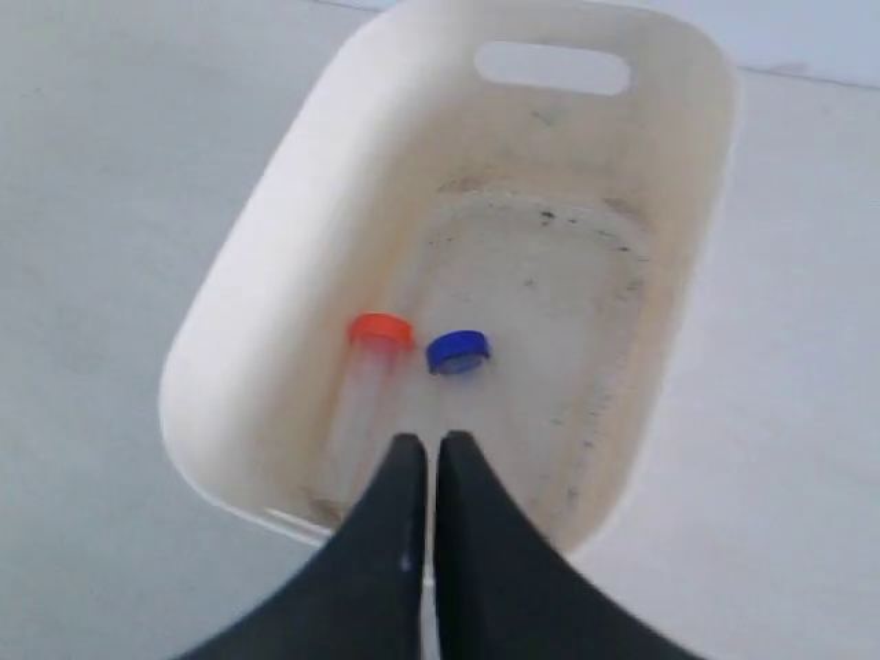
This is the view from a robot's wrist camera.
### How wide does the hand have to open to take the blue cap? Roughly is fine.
3 cm.

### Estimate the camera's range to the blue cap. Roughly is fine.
36 cm.

